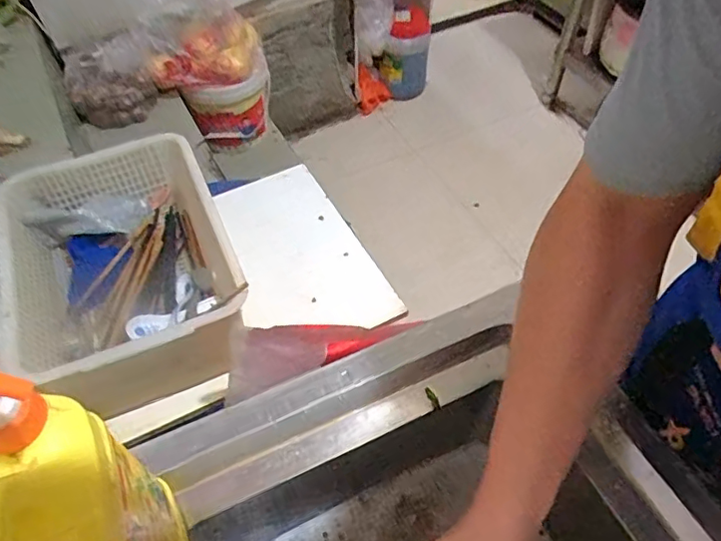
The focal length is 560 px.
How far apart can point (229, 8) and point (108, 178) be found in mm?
766

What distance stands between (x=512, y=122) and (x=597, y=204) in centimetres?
172.2

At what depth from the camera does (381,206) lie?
1855mm

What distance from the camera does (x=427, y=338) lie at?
513 millimetres

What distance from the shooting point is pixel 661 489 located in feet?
1.439

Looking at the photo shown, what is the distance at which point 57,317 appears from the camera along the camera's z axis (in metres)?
0.753

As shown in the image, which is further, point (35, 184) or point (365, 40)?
point (365, 40)

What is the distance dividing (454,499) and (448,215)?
1356 millimetres

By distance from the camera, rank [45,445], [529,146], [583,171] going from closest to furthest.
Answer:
[45,445] → [583,171] → [529,146]

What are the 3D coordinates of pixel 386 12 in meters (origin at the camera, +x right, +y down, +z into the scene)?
(0.076, -0.760, 1.646)

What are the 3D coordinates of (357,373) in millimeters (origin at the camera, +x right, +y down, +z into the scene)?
(-3, 91, 490)

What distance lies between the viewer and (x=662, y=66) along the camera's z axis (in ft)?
0.984

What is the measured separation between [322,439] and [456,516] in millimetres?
203

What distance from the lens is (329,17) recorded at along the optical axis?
155.3 cm

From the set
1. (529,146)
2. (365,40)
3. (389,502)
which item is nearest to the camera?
(389,502)

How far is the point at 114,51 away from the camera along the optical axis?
131.6cm

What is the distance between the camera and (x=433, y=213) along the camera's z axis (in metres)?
1.863

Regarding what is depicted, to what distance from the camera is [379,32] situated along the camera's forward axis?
5.579 feet

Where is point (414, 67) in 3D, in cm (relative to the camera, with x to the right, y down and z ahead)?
(17.9, -67.7, 186.6)

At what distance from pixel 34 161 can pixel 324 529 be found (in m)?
0.840

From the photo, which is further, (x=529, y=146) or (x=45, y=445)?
(x=529, y=146)

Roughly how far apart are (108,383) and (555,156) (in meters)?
1.729
